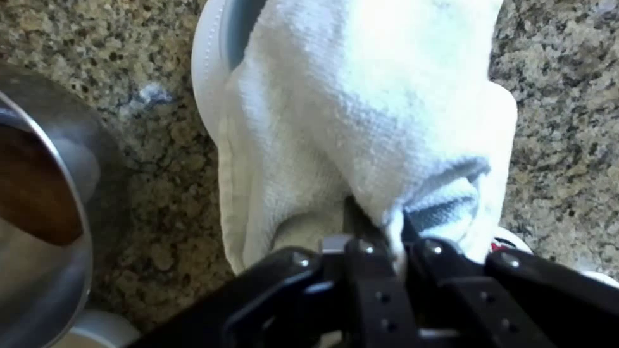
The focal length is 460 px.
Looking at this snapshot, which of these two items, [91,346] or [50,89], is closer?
[50,89]

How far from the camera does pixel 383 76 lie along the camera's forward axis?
0.140 metres

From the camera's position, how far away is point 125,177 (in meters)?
0.319

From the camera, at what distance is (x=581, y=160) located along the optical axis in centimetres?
33.8

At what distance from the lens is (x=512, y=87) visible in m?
0.326

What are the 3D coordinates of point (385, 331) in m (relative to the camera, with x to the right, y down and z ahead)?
(0.014, 0.030, 0.087)

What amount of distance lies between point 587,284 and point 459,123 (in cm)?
5.2

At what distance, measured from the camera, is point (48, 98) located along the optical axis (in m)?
0.271

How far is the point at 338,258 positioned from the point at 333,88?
1.97 inches

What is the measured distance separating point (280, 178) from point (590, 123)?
0.271m

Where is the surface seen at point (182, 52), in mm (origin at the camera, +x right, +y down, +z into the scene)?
(-93, -89, 337)

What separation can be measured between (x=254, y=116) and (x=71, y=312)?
8.08 inches

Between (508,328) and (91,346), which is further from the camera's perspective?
(91,346)

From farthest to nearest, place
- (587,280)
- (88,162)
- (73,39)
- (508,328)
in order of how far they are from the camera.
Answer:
(73,39) > (88,162) > (587,280) > (508,328)

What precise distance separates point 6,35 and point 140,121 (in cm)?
12.0

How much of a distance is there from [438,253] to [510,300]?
2.9 cm

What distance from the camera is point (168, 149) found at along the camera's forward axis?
361 millimetres

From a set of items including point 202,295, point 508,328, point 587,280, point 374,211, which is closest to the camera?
point 508,328

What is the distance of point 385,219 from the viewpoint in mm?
136

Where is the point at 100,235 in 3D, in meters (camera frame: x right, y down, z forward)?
(-0.121, 0.036, 0.263)

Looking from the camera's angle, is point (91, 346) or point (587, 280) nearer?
point (587, 280)

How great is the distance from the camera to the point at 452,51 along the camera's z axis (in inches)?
5.72

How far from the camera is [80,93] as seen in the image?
1.161 ft
